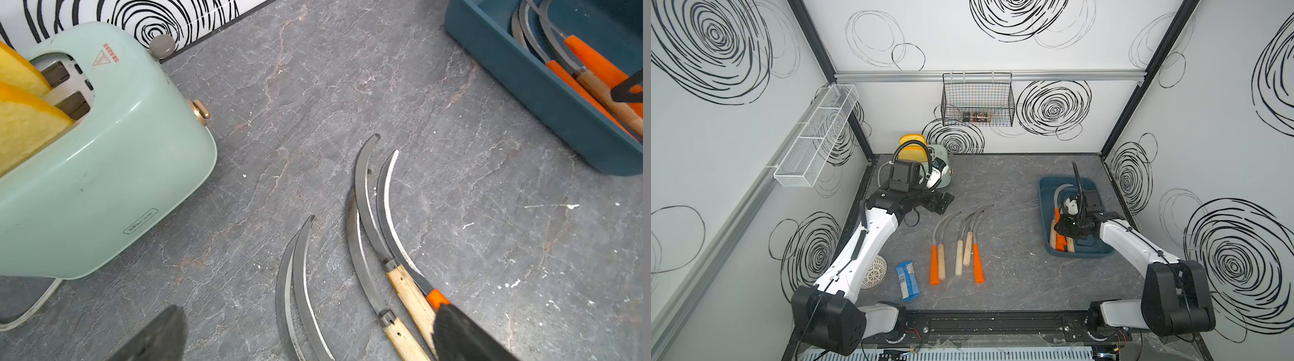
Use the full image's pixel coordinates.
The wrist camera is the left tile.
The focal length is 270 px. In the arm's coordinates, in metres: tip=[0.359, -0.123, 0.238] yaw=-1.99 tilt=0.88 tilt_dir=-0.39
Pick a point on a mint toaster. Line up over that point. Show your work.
Mint toaster: at (92, 168)
Spot straight below the gripper: (314, 295)
Offset right in the picture ≈ -0.177 m
Offset up in the picture ≈ 0.091 m
Picture right, in the arm's axes = (cos(yaw), sin(yaw)) = (cos(-1.99), sin(-1.99)) = (-0.407, -0.913)
Picture up, in the arm's axes = (-sin(yaw), cos(yaw)) = (0.913, -0.407)
Move = offset right × picture right + offset up × picture up = -0.177 × (-0.407, -0.913) + 0.091 × (0.913, -0.407) = (0.155, 0.125) m
Target = tip + move = (0.359, -0.123) + (0.155, 0.125) = (0.514, 0.002) m
Length of the move = √(0.155² + 0.125²) = 0.199 m
Lined up before moving (within 0.02 m)? 0.199 ≥ 0.02, so no
